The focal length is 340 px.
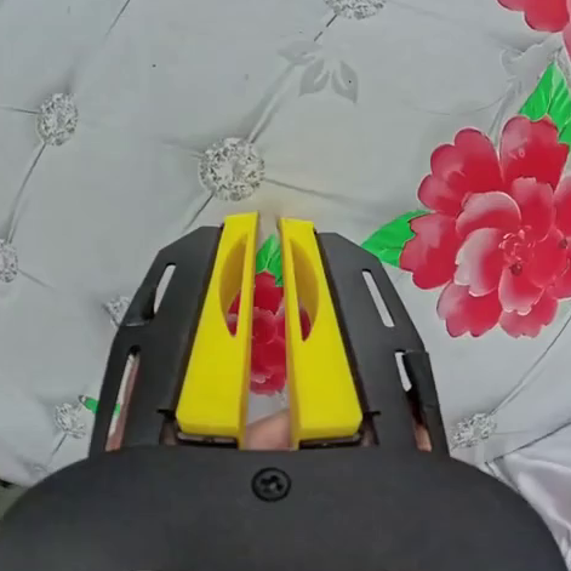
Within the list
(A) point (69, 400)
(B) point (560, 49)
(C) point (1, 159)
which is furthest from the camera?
(A) point (69, 400)

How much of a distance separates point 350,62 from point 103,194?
0.540 feet

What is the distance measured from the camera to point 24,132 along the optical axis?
178mm

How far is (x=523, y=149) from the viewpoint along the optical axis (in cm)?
15.8

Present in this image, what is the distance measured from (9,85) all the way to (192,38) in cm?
14.8

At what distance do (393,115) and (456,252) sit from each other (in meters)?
0.085

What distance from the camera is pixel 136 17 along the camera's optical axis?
150 mm

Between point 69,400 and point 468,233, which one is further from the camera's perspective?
point 69,400

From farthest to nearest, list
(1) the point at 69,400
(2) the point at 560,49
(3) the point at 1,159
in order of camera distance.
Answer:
(1) the point at 69,400, (3) the point at 1,159, (2) the point at 560,49

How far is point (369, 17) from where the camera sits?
143mm

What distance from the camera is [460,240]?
18.0cm

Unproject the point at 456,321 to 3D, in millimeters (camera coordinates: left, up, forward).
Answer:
(-103, -25, 194)

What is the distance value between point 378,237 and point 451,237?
0.140ft

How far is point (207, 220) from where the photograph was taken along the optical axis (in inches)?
7.37

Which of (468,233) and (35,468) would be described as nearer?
(468,233)

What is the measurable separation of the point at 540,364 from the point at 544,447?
8.8cm

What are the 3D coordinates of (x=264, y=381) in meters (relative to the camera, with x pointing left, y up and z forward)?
(0.013, -0.061, 0.216)

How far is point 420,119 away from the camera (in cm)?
16.0

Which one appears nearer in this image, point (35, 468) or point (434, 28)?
point (434, 28)

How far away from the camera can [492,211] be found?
173mm

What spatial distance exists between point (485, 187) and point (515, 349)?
0.356ft

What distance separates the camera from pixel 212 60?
157 mm

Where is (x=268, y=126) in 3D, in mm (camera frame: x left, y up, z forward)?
(9, 84, 168)
